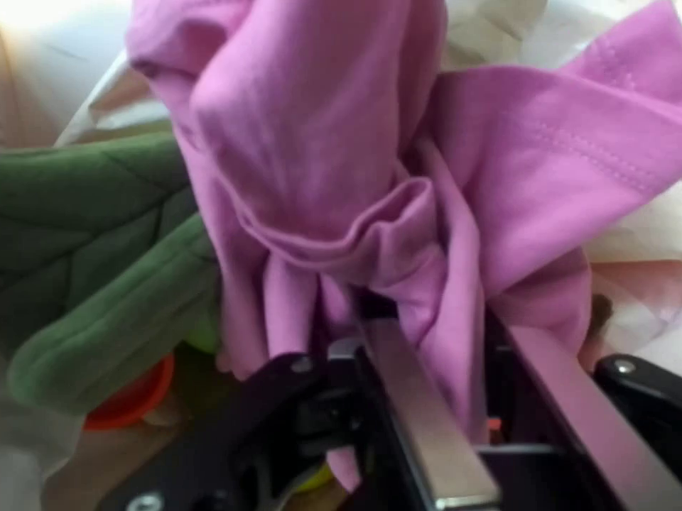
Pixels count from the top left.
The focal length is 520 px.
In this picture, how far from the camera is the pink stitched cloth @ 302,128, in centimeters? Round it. It's 11 cm away.
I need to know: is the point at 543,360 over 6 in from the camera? no
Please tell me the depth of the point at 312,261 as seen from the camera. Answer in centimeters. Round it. Somewhere near 13 cm.
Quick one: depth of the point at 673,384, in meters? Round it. 0.12 m, roughly.
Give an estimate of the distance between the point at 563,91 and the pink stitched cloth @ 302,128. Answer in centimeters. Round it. Close to 6 cm.
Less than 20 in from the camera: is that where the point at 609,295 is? yes
